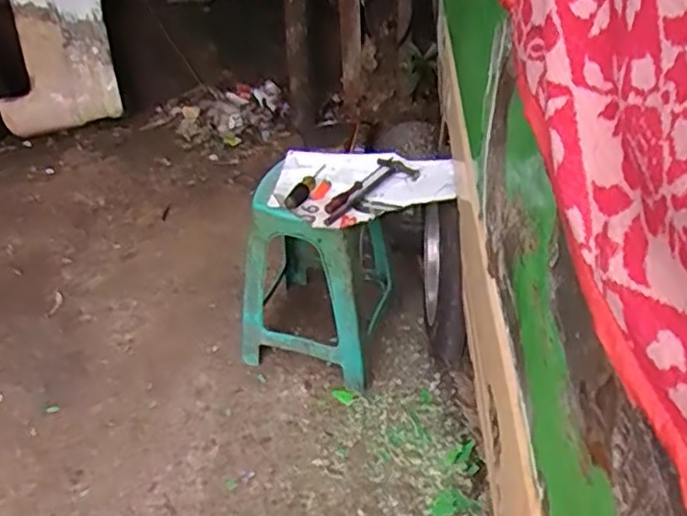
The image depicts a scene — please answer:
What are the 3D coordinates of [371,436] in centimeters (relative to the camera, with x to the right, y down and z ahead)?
(6.3, 39.8, 153.1)

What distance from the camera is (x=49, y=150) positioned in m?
2.493

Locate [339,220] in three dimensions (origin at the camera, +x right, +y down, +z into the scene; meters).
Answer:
(-0.008, -0.075, 1.382)

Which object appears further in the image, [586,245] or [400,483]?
[400,483]

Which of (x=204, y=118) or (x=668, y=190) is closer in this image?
(x=668, y=190)

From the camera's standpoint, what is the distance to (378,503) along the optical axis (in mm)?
1398

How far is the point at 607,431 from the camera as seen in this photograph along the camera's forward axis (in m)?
0.533

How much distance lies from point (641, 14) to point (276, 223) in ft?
3.240

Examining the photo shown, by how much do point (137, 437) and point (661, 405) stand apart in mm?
1316

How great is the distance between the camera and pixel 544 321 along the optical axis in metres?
0.726

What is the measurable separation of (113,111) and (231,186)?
0.650 meters

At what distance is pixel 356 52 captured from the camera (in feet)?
8.000

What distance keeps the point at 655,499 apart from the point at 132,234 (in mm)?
1975

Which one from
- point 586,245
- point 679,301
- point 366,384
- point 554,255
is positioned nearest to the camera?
point 679,301

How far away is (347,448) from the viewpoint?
4.954 ft

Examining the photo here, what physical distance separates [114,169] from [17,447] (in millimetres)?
1122

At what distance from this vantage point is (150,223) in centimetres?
217.0

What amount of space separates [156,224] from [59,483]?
0.899m

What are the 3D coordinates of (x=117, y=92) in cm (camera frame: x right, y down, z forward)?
(-84.2, -61.6, 255.5)

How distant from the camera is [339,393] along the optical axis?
1.614 metres

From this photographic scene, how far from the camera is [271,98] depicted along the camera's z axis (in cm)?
251.1

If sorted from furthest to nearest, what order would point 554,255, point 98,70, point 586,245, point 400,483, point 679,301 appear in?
1. point 98,70
2. point 400,483
3. point 554,255
4. point 586,245
5. point 679,301

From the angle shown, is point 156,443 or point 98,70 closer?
point 156,443
